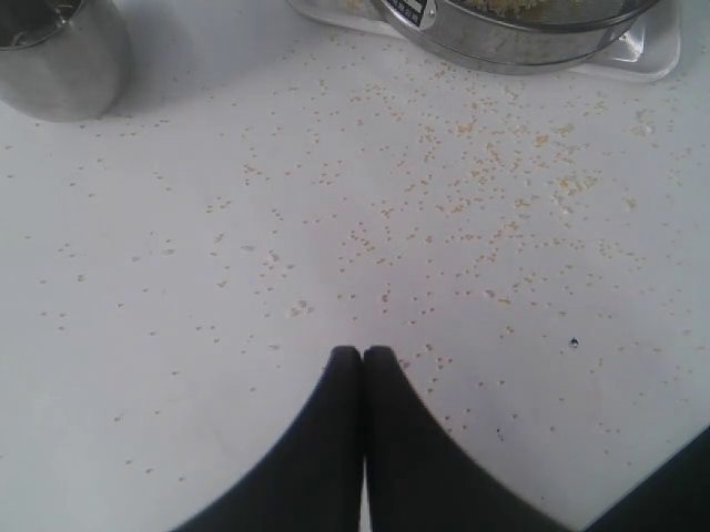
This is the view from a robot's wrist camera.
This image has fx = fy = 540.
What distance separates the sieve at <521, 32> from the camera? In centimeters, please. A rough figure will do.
29 cm.
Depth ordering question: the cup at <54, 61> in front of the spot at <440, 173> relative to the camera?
Yes.
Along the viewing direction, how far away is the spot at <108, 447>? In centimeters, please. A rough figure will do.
26 cm.
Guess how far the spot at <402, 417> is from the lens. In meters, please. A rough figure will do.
0.09 m.
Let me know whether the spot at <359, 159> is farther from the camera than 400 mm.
No.
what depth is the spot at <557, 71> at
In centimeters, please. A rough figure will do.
35 cm.
